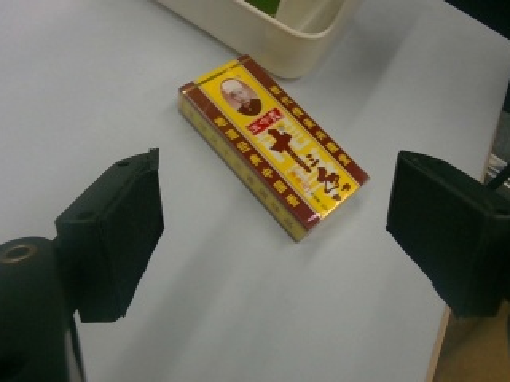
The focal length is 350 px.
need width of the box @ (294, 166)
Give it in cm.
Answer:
6.1
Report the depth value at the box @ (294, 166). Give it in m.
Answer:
0.209
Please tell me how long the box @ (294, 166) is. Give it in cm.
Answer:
11.8
